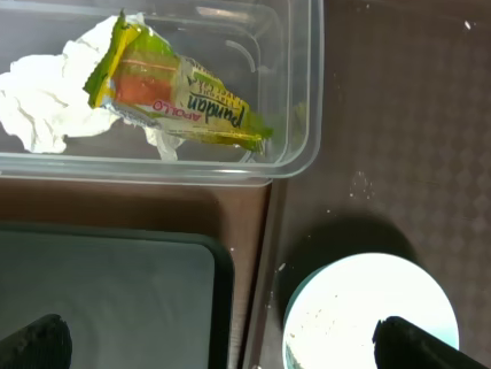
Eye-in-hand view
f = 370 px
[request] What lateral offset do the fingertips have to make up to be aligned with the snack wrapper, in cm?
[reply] Maybe 4.4 centimeters to the left.
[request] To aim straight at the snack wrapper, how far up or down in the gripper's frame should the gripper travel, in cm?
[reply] Roughly 3.9 centimeters up.
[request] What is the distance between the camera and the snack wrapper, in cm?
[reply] The depth is 22.4 centimeters.
